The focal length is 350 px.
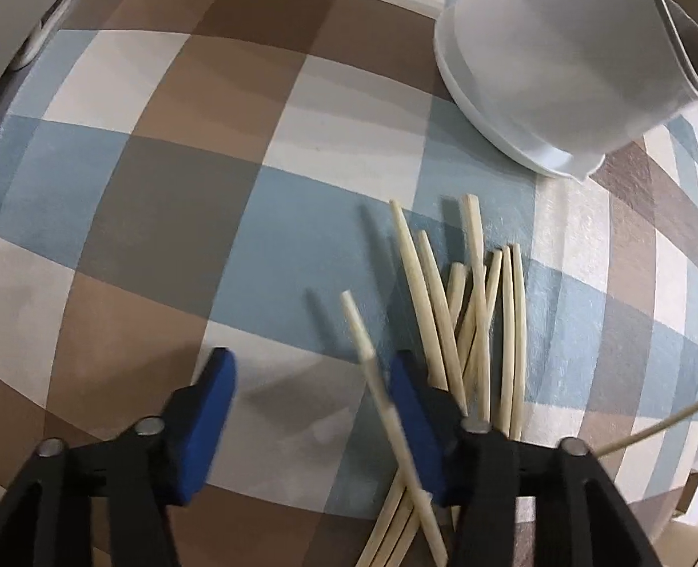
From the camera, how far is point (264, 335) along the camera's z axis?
4.91 inches

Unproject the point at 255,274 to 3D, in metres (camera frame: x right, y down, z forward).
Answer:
(-0.034, -0.003, 0.126)

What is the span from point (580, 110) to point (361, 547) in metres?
0.195

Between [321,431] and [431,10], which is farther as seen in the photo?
[431,10]

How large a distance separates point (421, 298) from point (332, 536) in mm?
106

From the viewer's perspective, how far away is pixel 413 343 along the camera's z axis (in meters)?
0.135

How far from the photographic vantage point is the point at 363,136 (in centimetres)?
14.0

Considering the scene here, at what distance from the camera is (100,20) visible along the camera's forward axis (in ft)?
0.401

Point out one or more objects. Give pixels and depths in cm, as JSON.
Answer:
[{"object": "checked tablecloth", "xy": [175, 203], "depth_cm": 12.3}, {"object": "white divided utensil holder", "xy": [558, 55], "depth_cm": 8.5}]

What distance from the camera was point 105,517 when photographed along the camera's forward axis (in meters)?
0.101

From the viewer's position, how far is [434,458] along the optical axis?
0.250 feet

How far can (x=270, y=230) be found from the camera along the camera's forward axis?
5.08 inches

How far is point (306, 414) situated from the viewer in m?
0.124

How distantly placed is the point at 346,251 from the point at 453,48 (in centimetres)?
10.4

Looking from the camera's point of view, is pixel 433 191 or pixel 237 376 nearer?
pixel 237 376

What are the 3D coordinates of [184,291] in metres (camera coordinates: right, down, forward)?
(-0.061, 0.003, 0.121)

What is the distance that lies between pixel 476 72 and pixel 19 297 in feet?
0.725
